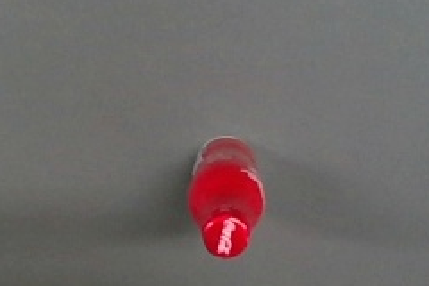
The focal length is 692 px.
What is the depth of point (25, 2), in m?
0.552
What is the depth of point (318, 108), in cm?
56.3
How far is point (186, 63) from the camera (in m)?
0.559
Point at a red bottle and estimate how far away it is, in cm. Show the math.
Pixel: (225, 197)
Edges: (188, 198), (265, 198)
Apparent size = 265 − 188 = 77 px
Real size ≈ 5.2 cm
Distance from the camera = focal length × real size / apparent size = 692 × 5.2 / 77 = 46.7 cm
